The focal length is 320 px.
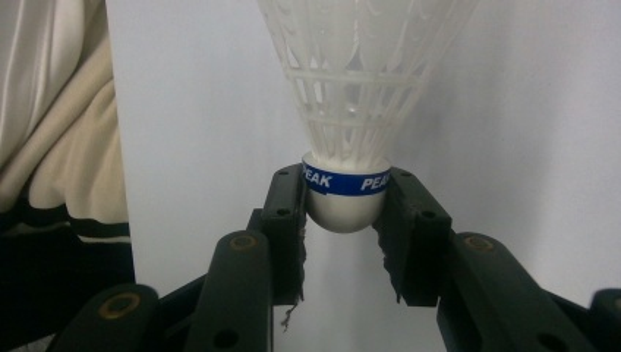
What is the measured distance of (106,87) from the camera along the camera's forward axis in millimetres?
213

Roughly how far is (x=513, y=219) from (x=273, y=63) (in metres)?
0.147

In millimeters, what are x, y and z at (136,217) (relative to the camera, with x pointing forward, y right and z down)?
(172, -94, 23)

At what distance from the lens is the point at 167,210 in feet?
0.559

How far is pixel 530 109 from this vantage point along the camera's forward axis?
0.155 meters

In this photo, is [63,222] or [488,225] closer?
[488,225]

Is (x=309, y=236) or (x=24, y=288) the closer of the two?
(x=309, y=236)

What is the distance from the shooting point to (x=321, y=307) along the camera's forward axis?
0.179m

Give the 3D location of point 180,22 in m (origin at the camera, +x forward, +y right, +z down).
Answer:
(0.151, -0.062, -0.073)

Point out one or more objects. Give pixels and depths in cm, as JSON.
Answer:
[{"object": "white plastic shuttlecock", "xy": [352, 88], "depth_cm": 6.4}, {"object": "pale sheet", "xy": [529, 110], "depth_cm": 15.5}]

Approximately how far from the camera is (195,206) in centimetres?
16.9

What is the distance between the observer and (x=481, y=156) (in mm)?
160

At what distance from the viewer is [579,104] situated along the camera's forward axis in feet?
0.506

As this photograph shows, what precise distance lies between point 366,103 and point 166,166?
133 mm

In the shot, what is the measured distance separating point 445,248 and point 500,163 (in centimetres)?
11.7

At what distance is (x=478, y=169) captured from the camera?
162mm

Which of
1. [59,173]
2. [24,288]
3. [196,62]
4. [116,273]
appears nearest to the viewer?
[196,62]

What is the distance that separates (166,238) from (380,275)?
0.119 m
